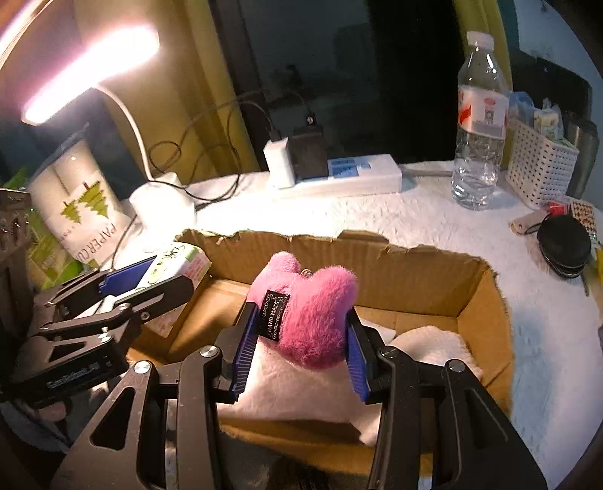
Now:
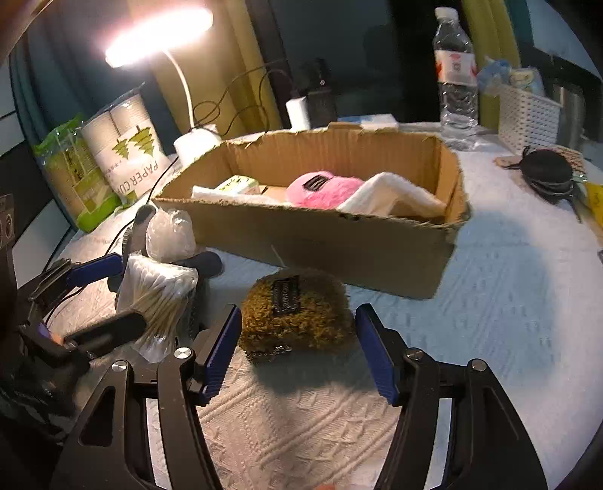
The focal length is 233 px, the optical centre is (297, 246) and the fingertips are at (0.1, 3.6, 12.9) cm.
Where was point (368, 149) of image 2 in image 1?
[392, 268]
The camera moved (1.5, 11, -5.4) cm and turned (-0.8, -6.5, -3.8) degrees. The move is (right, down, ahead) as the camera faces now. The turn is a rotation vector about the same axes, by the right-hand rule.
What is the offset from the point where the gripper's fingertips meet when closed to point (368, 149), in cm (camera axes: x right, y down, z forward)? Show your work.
In image 1: (392, 268)
Lens distortion: too large to triangulate
Depth ≈ 19.8 cm
Right of the camera ≈ 6.6 cm
Down from the camera ≈ -9.1 cm
Offset = (right, down, depth) - fingertips = (6.6, -9.1, 19.8) - (0.1, 3.6, 12.9) = (6.5, -12.7, 6.9) cm
Is that point where the fingertips would close? no
